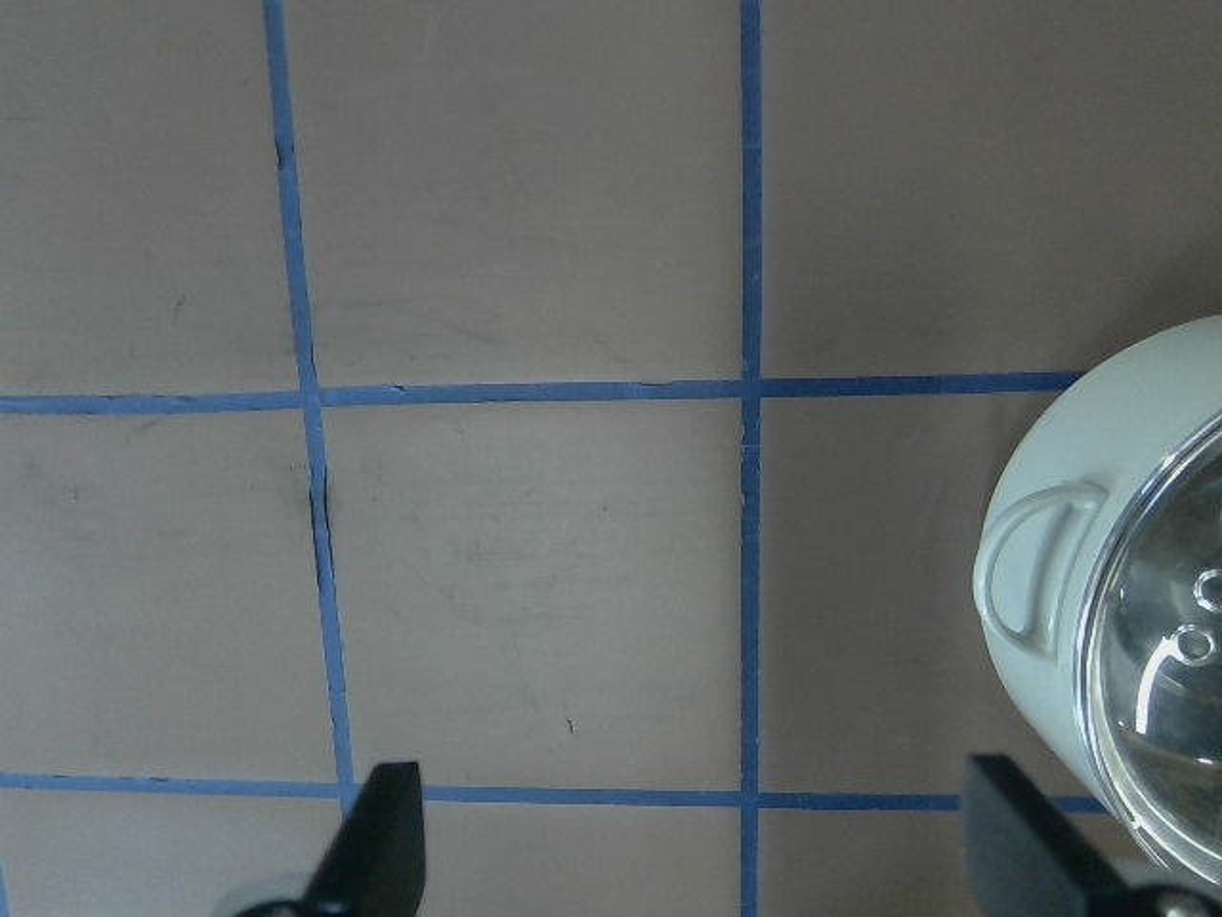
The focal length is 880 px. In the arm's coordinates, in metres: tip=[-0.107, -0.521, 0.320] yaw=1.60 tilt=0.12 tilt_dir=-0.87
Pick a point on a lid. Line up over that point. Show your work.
Lid: pixel (1152, 673)
Where the gripper would land: (696, 462)
Error right in the image ≈ 0.215 m
Error up in the image ≈ -0.090 m
Image right, in the arm's axes = (cos(yaw), sin(yaw)) = (cos(1.60), sin(1.60)) = (-0.029, 1.000)
Image up, in the arm's axes = (-sin(yaw), cos(yaw)) = (-1.000, -0.029)
Move = error right · image right + error up · image up = 0.215 · (-0.029, 1.000) + (-0.090) · (-1.000, -0.029) = (0.084, 0.218) m
Goal = tip + move = (-0.107, -0.521) + (0.084, 0.218) = (-0.023, -0.303) m
Length of the move = √(0.084² + 0.218²) = 0.234 m
Lined up before moving (within 0.02 m)? 0.234 ≥ 0.02, so no
